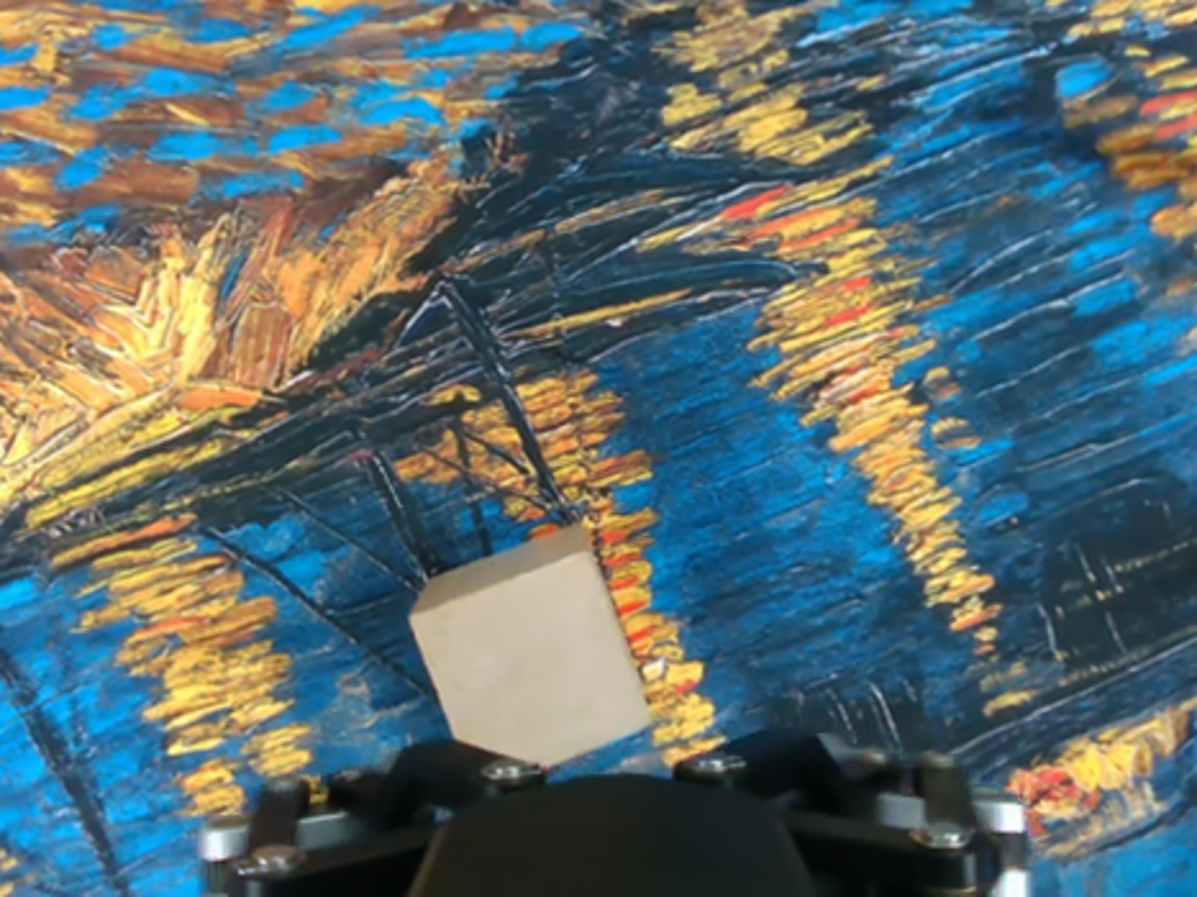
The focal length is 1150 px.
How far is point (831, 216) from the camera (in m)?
0.407
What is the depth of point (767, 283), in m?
0.408
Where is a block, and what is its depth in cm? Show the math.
Position in the image: (531, 652)
Edges: (437, 692), (619, 624)
Apparent size = sqrt((619 - 437)^2 + (692 - 624)^2) = 194 px
Physical size ≈ 6.0 cm
Depth = focal length * physical size / apparent size = 1150 * 6.0 / 194 = 35.6 cm
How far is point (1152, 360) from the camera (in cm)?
41.8
